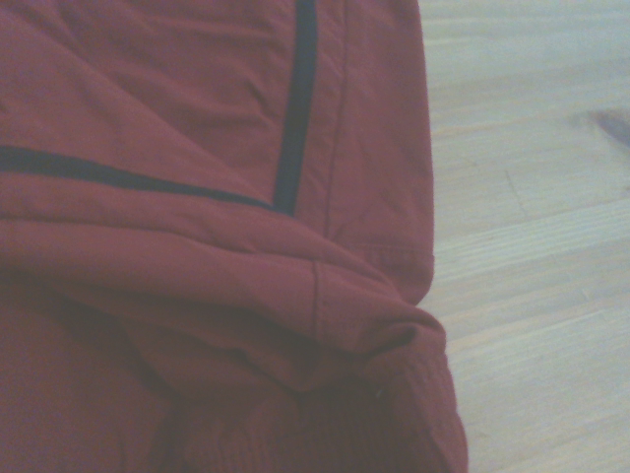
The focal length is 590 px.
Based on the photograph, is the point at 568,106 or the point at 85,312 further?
the point at 568,106

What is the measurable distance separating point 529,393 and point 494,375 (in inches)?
0.68

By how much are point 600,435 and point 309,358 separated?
143 mm

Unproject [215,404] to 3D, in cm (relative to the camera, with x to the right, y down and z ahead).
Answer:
(-3.5, 5.7, 21.3)

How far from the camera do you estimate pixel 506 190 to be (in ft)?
0.93

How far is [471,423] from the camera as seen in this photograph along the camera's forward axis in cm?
25.0

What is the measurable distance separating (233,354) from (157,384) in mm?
30

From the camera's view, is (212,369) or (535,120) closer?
(212,369)

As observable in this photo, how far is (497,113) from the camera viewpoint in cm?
29.4

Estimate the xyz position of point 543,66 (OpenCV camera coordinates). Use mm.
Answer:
(119, -91, 308)

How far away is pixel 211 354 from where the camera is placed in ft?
0.70

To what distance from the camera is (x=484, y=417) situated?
25.2 cm

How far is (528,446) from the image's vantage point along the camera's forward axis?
253 millimetres

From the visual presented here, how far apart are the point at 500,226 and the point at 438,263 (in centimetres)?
3.8

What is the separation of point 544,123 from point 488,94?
0.105 feet

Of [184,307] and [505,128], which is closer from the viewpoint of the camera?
[184,307]

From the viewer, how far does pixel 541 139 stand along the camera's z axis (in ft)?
0.97

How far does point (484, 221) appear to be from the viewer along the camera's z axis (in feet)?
0.90

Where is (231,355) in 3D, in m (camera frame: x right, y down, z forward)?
(-0.029, 0.040, 0.216)

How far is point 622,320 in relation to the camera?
0.28m
